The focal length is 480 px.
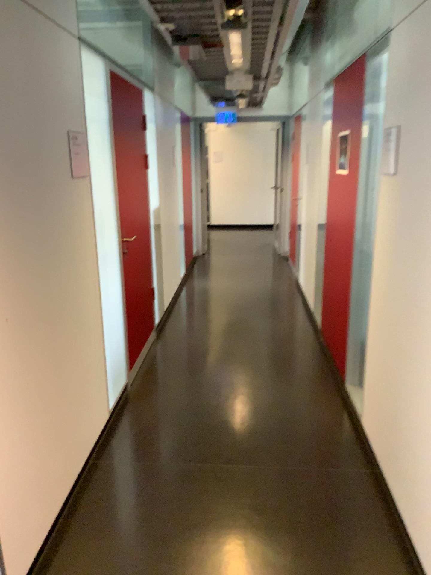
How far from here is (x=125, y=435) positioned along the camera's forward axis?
278 centimetres

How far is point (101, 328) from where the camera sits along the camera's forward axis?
2680mm

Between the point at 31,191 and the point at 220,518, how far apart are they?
1621mm

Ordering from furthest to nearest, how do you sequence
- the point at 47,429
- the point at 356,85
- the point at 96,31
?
the point at 356,85
the point at 96,31
the point at 47,429

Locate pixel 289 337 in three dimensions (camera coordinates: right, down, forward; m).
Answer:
(0.68, 0.50, 4.28)

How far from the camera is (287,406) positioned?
3.11 meters

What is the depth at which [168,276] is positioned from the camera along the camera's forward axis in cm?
483

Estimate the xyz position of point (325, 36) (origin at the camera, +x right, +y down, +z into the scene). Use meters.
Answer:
(1.07, -2.37, 4.59)

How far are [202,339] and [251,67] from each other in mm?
2304

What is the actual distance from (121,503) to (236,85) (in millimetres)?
3852

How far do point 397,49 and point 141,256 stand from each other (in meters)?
2.09

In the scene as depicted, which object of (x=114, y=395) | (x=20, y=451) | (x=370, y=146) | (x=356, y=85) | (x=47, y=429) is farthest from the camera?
(x=356, y=85)

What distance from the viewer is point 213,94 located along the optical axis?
16.1 ft

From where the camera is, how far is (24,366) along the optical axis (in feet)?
5.80

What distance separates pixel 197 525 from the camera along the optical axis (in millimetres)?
2098

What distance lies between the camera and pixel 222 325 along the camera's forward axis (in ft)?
15.1

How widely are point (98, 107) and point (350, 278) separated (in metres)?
1.82

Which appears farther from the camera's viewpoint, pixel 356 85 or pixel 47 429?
pixel 356 85

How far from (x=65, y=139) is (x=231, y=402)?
6.41 feet

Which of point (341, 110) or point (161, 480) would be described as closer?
point (161, 480)

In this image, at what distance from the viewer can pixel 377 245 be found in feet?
7.41

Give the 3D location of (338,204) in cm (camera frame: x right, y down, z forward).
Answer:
(94, -58, 361)

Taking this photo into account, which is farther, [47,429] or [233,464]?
[233,464]
